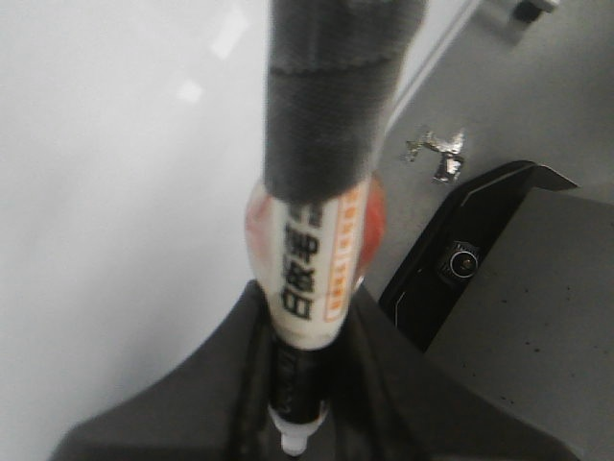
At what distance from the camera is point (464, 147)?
1072 millimetres

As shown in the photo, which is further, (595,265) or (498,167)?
(498,167)

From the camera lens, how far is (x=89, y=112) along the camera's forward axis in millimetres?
222

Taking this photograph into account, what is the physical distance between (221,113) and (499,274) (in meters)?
0.662

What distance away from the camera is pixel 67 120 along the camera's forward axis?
0.217 m

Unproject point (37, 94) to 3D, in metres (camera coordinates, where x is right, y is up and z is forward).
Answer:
(-0.116, 0.049, 0.203)

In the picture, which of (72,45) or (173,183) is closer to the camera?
(72,45)

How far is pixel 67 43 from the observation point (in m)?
0.202

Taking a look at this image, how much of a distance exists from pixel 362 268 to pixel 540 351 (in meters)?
0.632

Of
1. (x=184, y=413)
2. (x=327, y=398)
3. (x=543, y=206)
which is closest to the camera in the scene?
(x=184, y=413)

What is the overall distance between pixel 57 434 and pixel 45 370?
5.5 cm

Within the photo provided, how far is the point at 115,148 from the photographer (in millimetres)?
239

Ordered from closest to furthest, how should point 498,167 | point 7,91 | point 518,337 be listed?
point 7,91 < point 518,337 < point 498,167

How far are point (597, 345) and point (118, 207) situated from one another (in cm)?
55.9

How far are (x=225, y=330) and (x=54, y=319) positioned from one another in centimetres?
20.7

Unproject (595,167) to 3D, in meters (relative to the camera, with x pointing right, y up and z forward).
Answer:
(0.646, 0.093, 1.066)

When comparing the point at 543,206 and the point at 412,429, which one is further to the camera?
the point at 543,206

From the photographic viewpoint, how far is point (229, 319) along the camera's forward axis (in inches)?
3.85

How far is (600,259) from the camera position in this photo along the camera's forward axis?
2.057 ft

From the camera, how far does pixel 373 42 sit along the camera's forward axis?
6.2 centimetres

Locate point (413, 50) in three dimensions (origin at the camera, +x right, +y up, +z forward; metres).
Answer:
(0.085, 0.129, 0.383)

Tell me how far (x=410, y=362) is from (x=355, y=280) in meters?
0.019

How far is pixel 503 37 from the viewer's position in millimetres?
1085
